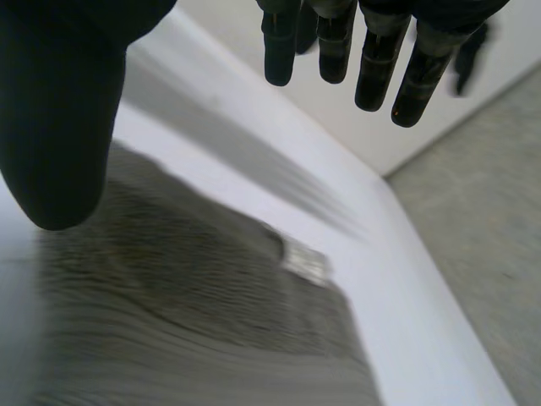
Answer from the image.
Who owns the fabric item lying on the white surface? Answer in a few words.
Can't tell from the photo.

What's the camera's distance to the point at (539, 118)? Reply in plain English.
The camera sees the point at (539, 118) at a depth of 66.5 cm.

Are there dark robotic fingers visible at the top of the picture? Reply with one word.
Yes

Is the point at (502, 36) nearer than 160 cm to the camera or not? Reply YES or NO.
YES

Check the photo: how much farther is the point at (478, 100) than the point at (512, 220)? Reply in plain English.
From the viewpoint, the point at (478, 100) is farther than the point at (512, 220) by approximately 12.7 cm.

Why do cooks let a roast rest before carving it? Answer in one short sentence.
Resting helps the meat hold on to its juices when it is cut.

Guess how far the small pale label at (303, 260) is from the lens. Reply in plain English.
The small pale label at (303, 260) lies at roughly 31.7 cm from the camera.

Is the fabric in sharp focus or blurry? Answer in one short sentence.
The fabric looks blurry.

